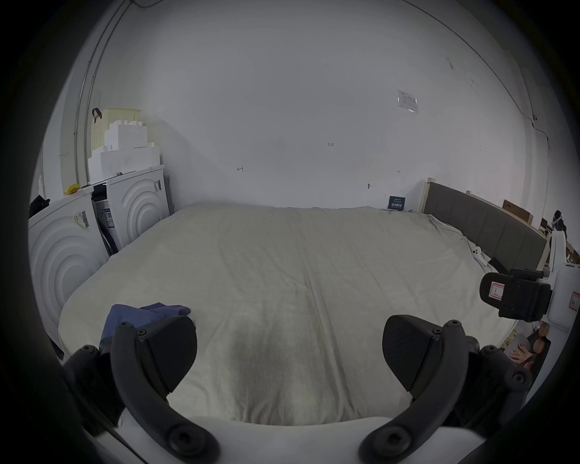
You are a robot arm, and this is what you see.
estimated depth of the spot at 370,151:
44.4 inches
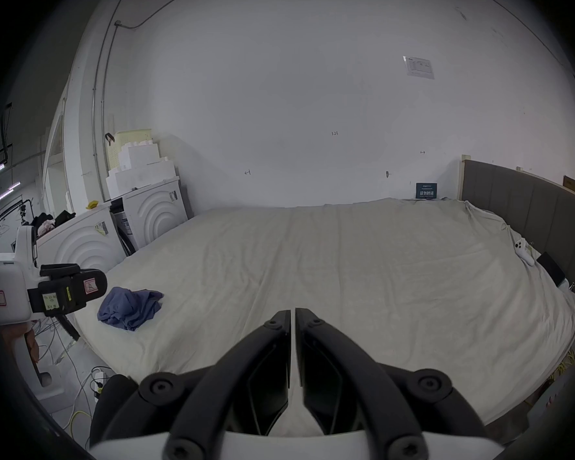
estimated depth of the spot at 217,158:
51.8 inches
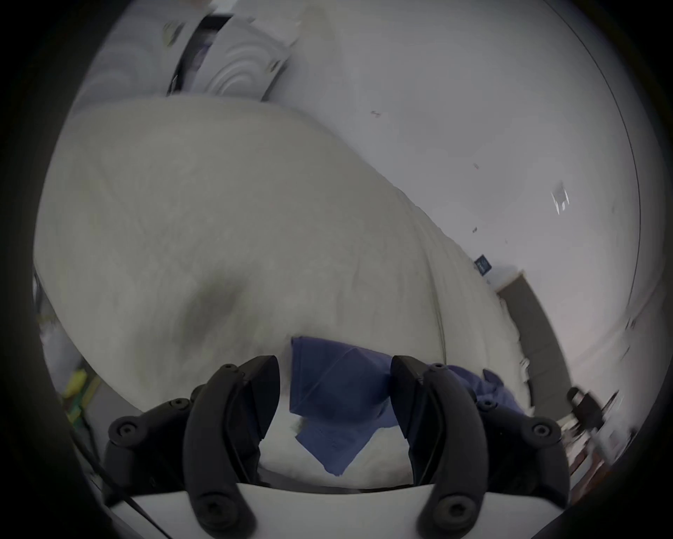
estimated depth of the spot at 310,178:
13.9 inches
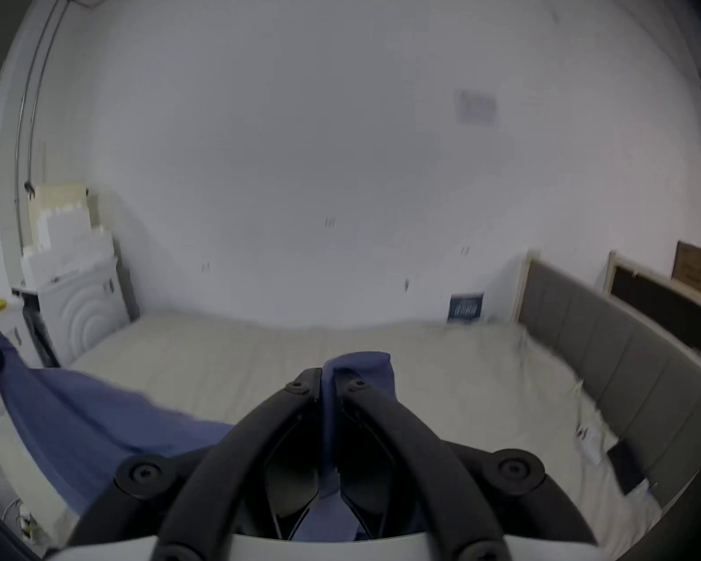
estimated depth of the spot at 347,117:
36.6 inches
